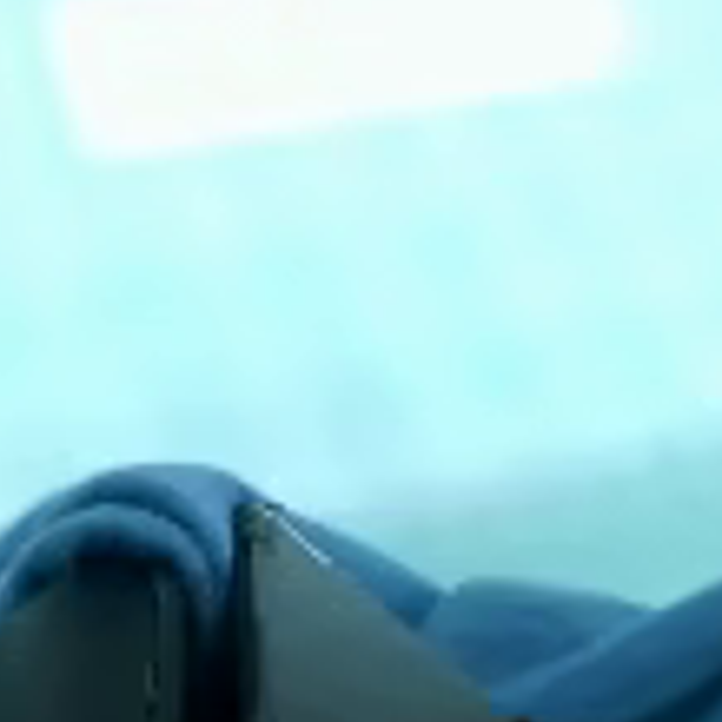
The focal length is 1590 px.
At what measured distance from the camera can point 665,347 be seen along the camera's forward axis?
0.78 meters

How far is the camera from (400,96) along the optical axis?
0.82m

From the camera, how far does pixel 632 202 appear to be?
82.1 centimetres

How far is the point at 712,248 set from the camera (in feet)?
2.69

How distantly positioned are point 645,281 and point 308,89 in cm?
19.3

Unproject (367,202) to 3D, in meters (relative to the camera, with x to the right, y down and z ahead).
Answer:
(0.003, -0.078, 0.778)

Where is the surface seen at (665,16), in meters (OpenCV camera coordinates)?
(0.168, -0.191, 0.893)

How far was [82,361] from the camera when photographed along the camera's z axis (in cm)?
69.4

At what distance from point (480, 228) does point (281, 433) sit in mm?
160

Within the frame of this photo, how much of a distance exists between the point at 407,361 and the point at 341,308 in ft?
0.13

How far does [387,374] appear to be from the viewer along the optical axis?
73.4 cm

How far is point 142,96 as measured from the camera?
2.532 ft

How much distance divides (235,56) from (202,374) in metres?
0.18

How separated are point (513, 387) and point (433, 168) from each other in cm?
12.4

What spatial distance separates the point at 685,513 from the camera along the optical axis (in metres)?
0.74

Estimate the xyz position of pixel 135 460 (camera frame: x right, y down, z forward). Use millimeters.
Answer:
(-96, 43, 676)

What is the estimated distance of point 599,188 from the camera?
81.9 centimetres

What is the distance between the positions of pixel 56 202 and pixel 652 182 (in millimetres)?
308
